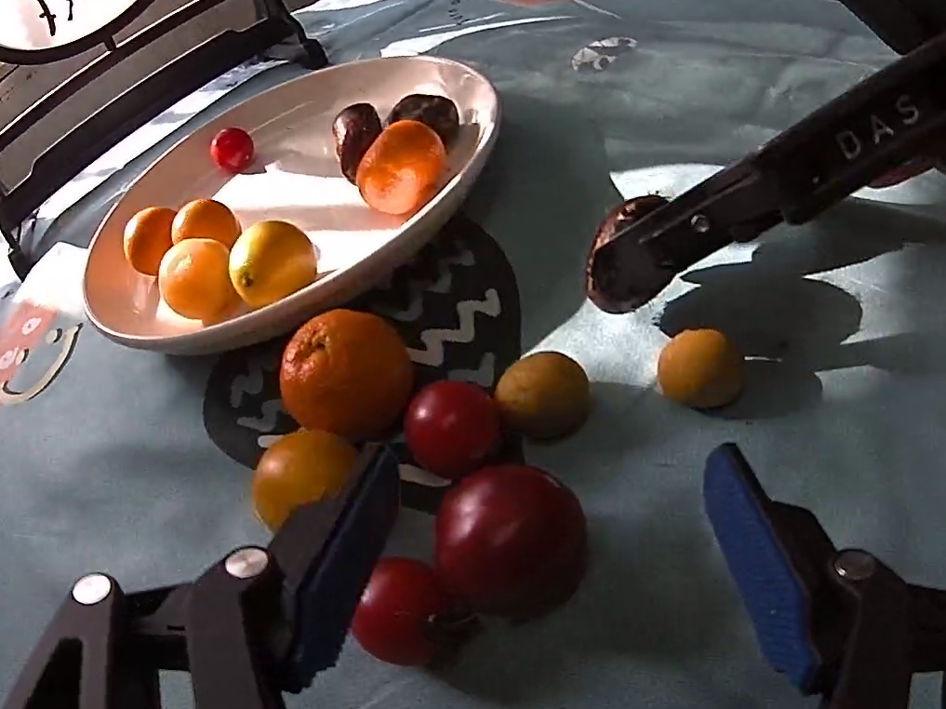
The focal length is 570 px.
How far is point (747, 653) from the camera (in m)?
0.12
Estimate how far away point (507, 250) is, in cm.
24.9
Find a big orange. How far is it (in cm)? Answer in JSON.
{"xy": [345, 373], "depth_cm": 17.2}
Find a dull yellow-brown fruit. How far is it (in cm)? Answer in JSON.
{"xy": [541, 394], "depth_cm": 17.0}
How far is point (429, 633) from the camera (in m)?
0.12
